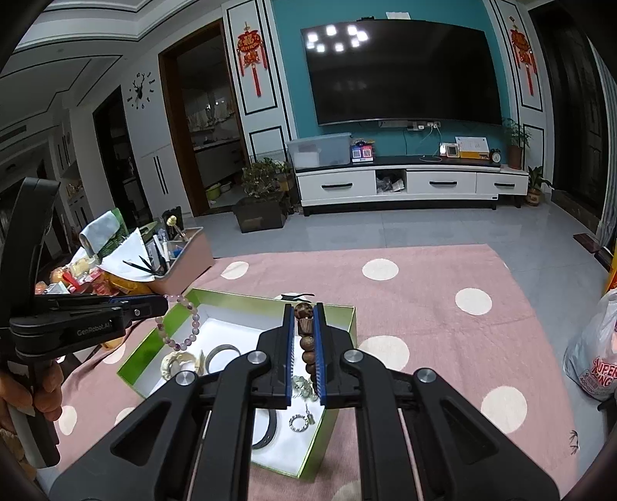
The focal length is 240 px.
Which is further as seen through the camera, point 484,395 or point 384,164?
point 384,164

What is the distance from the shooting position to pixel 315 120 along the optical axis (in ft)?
5.950

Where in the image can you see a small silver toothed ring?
[298, 423]

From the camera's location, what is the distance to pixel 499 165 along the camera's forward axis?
1371mm

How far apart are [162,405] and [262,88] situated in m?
2.241

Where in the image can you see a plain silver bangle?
(221, 356)

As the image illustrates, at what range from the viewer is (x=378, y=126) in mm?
1723

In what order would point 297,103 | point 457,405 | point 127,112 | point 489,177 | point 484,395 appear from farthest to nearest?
point 127,112
point 297,103
point 489,177
point 484,395
point 457,405

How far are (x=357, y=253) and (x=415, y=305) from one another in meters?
0.194

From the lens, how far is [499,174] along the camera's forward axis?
1355 mm

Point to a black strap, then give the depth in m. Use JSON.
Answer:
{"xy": [265, 427], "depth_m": 0.215}

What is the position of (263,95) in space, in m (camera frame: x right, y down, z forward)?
(-0.363, -1.360, 1.743)

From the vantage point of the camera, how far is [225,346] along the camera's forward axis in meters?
0.333

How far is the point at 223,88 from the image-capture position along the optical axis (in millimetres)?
3215

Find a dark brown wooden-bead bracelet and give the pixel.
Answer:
(305, 338)

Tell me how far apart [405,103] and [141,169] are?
307.0 centimetres

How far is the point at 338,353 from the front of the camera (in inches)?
3.24

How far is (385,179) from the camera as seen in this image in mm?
1722

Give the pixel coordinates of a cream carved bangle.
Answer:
[178, 362]

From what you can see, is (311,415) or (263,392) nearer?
(263,392)

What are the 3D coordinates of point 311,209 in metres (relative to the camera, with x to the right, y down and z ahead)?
(0.046, -0.336, 1.941)

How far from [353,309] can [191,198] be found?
8.903ft
